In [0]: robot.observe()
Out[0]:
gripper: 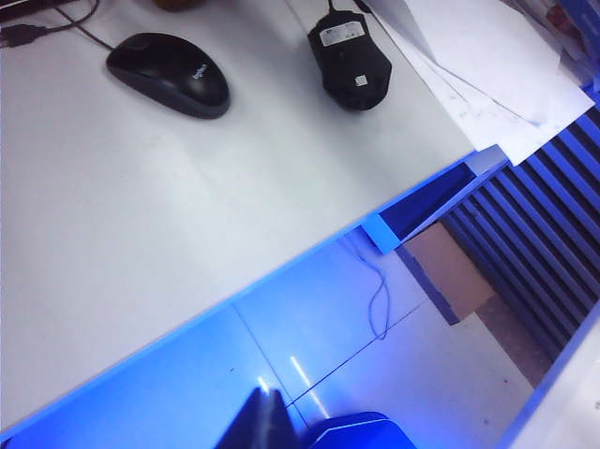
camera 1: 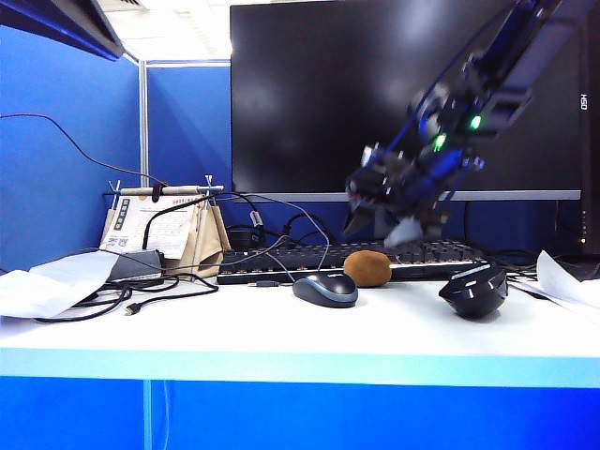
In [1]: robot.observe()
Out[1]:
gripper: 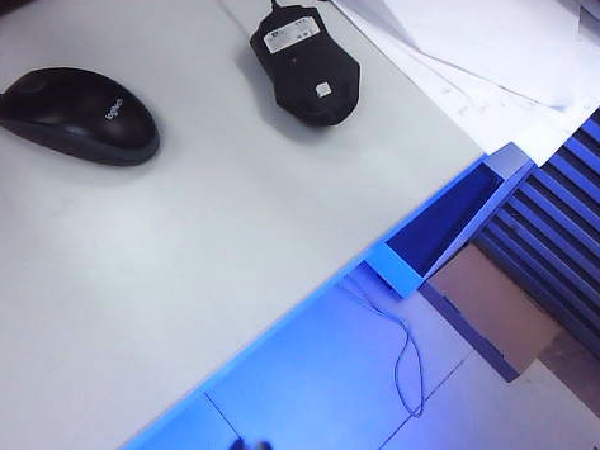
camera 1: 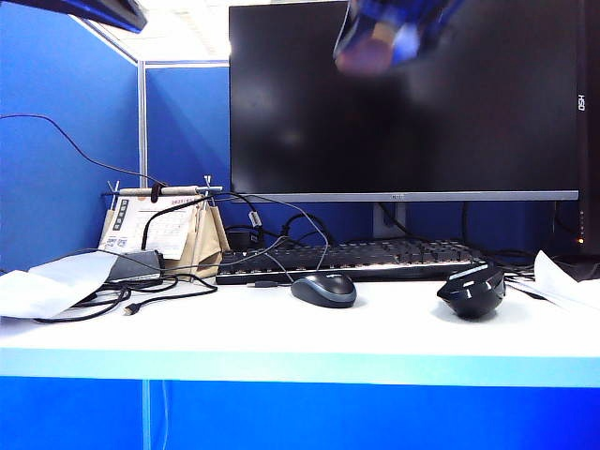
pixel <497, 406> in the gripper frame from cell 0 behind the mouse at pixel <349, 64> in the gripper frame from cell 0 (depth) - 75.8 centimeters
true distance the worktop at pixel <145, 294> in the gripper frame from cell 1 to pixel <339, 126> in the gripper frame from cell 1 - 21.4 centimeters
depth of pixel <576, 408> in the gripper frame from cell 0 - 36.3 centimeters
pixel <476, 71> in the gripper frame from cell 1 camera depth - 55.2 centimeters
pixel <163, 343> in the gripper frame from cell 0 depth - 31.2 centimeters
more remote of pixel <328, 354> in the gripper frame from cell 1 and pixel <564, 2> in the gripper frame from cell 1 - pixel <328, 354> in the gripper frame from cell 1
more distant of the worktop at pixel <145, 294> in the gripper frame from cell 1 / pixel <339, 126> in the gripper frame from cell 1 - pixel <339, 126> in the gripper frame from cell 1
